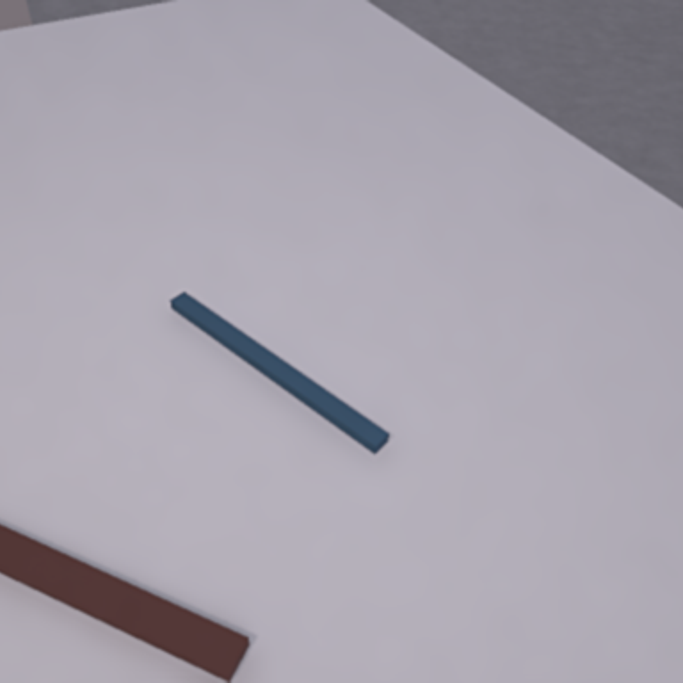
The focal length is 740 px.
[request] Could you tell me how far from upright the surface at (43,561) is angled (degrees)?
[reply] 90
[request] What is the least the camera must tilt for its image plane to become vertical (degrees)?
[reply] 45
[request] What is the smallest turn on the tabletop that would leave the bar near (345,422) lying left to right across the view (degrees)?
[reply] 42
